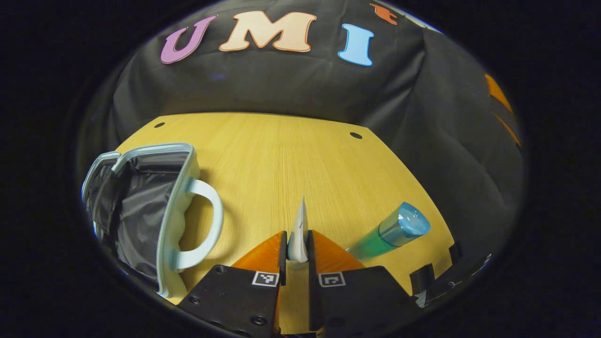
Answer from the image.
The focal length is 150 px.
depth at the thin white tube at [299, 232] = 11 centimetres.
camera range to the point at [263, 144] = 39 centimetres.
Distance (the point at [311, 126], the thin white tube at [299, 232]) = 48 centimetres.
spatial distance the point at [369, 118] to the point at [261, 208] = 64 centimetres.
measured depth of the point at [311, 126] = 53 centimetres.
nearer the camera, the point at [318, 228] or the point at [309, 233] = The point at [309, 233].
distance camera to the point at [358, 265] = 7 centimetres.
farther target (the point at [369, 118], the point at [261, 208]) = The point at [369, 118].
